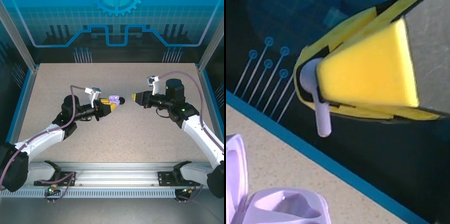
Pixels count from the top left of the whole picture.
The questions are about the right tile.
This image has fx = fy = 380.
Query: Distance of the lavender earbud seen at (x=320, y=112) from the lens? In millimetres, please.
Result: 162mm
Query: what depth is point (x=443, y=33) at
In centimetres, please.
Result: 16.9cm
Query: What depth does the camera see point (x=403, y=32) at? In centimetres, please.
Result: 15.4cm
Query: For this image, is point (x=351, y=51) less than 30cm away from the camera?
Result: yes
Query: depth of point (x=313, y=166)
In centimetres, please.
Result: 68.8cm
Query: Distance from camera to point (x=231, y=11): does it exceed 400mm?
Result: yes
